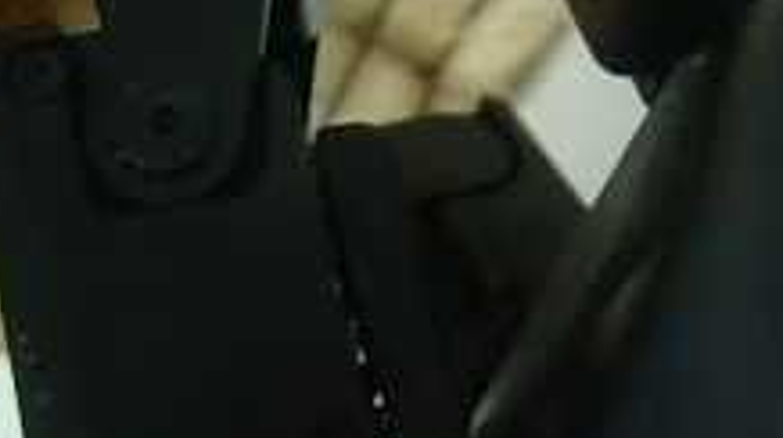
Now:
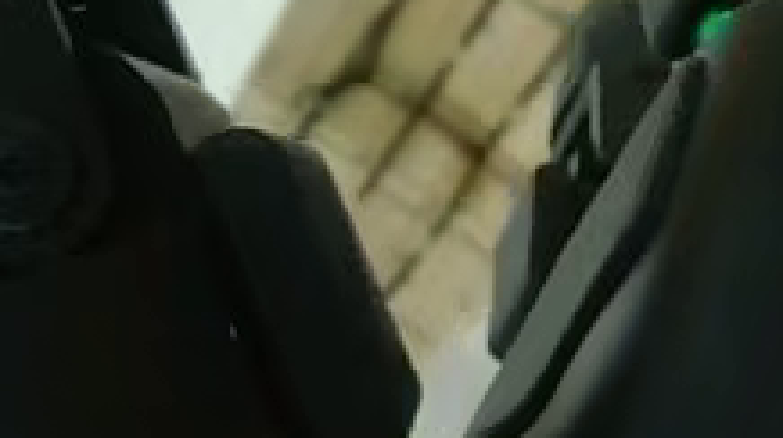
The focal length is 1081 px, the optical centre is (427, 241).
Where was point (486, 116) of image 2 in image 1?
[429, 47]
